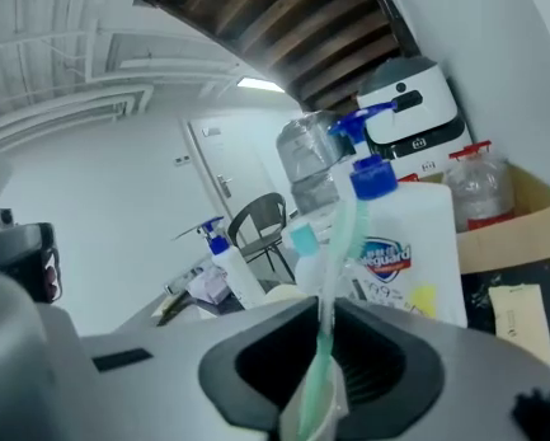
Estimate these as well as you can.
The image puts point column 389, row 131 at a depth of 0.80 m.
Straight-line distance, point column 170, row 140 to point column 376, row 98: 2.37 m.
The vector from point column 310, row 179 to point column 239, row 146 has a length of 1.91 m.
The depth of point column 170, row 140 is 2.25 m.
